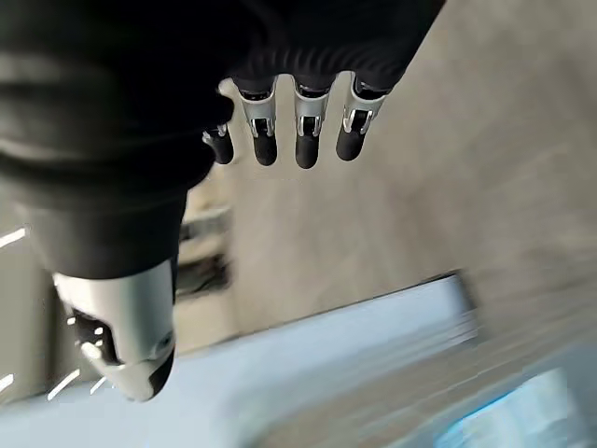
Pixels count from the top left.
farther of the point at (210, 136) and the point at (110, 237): the point at (210, 136)
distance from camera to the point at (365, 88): 11.7 cm
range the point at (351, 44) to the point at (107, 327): 9.0 cm
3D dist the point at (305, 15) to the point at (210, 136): 7.4 cm
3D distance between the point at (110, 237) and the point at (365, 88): 10.8 cm
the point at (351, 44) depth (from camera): 7.5 cm
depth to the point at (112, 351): 7.0 cm
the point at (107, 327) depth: 6.6 cm
